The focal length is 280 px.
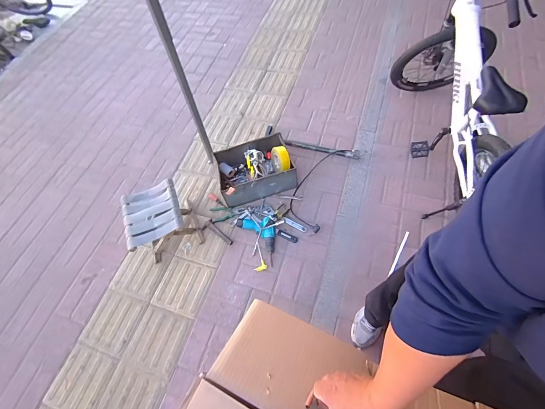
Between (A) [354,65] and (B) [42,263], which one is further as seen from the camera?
(A) [354,65]

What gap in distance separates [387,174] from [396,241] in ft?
1.191

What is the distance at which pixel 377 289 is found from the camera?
1.053 m

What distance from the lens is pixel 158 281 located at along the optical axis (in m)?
1.366

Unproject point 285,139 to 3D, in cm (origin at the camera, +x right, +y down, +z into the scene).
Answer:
(8.0, -39.4, 171.3)

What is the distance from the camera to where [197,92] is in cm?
199.3

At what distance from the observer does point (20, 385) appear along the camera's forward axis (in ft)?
3.855

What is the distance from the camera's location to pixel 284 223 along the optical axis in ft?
4.814

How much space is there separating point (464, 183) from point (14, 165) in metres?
2.414

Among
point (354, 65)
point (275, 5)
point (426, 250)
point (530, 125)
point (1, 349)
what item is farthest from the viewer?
point (275, 5)

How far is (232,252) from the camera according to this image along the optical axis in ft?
4.653

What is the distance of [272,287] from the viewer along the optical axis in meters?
1.319

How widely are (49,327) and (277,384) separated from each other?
3.933ft

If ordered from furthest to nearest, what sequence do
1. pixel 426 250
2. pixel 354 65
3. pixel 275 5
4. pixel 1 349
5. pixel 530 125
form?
pixel 275 5
pixel 354 65
pixel 530 125
pixel 1 349
pixel 426 250

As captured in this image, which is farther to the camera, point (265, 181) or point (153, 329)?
point (265, 181)

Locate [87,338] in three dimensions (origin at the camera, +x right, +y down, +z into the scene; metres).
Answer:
(-0.800, 0.579, 1.229)

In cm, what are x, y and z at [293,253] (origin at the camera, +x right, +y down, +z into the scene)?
(10.2, 24.2, 139.4)

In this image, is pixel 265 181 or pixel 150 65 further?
pixel 150 65

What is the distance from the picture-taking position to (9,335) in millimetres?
1252

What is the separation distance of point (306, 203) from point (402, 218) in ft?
1.586

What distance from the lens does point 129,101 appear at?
1951mm

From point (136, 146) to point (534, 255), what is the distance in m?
1.956

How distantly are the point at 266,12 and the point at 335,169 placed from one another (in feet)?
5.356
